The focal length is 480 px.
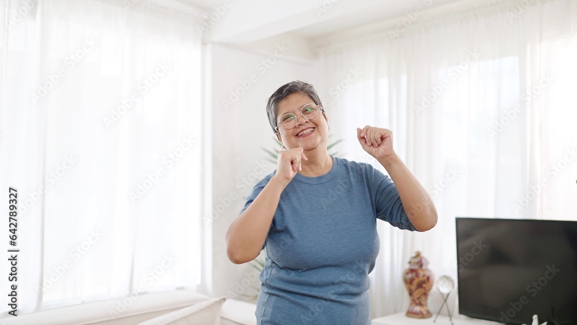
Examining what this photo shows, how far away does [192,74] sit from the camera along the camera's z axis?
3514 mm

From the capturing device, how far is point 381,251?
3.73 m

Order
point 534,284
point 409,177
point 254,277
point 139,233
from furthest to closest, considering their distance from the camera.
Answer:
point 254,277 → point 139,233 → point 534,284 → point 409,177

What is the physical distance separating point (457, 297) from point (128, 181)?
7.63ft

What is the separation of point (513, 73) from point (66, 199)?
2851mm

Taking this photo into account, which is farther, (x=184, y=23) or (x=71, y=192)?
(x=184, y=23)

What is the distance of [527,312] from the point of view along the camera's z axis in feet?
8.79

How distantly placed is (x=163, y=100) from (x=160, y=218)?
0.81m

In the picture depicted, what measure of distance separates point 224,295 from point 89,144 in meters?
1.46

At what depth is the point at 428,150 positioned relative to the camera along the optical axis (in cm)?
348

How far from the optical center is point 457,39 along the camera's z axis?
3.37 meters

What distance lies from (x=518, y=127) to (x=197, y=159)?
2.17m

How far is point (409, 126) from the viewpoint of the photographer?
362 cm

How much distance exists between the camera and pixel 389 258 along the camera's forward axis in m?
3.71

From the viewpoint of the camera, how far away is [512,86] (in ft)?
10.1

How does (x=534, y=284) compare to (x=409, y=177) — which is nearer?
(x=409, y=177)

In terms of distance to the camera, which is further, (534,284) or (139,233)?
(139,233)

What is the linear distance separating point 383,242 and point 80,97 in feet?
7.79

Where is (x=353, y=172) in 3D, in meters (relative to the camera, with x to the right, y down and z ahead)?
(0.19, 0.03, 1.44)

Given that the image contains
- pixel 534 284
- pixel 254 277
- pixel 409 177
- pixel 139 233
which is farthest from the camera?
pixel 254 277

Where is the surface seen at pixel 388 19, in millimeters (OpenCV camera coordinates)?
(767, -1103, 3734)

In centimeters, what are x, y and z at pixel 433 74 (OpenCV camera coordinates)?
(104, -64, 349)

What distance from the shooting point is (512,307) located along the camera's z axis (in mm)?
2744
